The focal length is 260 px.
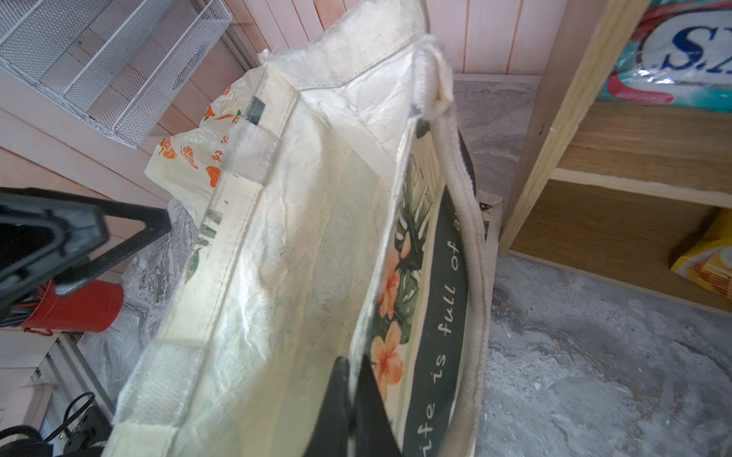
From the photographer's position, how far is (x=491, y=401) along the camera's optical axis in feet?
0.86

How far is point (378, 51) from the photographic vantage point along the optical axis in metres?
0.15

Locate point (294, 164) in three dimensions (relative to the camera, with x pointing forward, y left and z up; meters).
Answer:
(0.210, 0.044, 0.046)

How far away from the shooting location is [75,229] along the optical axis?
0.339 feet

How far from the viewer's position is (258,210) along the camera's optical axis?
19.5 centimetres

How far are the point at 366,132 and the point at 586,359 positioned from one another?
0.968ft

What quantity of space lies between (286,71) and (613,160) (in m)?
0.22

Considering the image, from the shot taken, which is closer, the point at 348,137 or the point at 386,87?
the point at 386,87

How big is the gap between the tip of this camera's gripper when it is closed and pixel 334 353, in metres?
0.13

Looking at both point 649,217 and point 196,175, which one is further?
point 196,175

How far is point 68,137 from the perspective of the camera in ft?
1.58

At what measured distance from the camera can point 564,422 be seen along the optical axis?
0.782ft

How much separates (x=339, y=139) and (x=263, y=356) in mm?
174

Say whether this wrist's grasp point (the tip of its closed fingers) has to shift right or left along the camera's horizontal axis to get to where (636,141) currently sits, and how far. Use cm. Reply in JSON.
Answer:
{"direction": "right", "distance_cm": 17.3}

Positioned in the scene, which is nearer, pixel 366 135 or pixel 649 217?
pixel 366 135

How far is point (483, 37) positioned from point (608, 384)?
1.473 ft

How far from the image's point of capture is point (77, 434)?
40.9 cm

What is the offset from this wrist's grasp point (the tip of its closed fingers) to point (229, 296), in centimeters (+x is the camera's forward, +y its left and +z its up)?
(8.3, 8.1, 0.4)

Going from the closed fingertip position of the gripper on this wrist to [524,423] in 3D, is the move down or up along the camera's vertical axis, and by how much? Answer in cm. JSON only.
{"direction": "down", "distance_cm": 13.0}

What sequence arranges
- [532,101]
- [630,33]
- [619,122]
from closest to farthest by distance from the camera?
1. [630,33]
2. [619,122]
3. [532,101]

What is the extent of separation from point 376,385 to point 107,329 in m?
0.66

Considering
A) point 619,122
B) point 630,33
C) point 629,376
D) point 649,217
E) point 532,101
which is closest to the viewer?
point 630,33

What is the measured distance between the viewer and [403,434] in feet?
0.38

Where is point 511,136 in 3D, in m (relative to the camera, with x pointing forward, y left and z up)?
(0.362, -0.232, 0.117)

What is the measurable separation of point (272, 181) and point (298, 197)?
0.02m

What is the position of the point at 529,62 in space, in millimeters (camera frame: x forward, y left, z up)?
(400, -285, 238)

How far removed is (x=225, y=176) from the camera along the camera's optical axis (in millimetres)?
188
